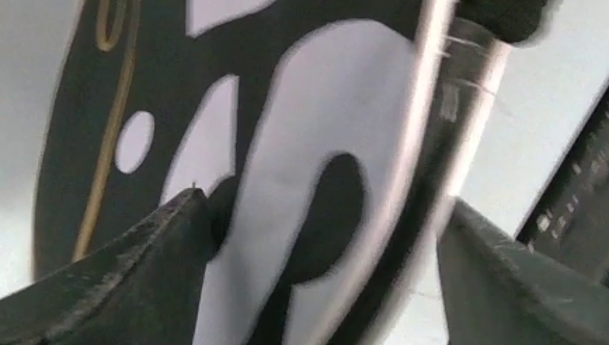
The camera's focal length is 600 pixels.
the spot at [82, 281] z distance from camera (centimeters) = 9.2
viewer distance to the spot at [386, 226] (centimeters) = 11.1
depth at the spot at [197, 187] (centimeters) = 16.6
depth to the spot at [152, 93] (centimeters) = 20.3
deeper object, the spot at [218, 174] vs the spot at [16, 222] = spot at [16, 222]
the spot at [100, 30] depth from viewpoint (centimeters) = 26.4
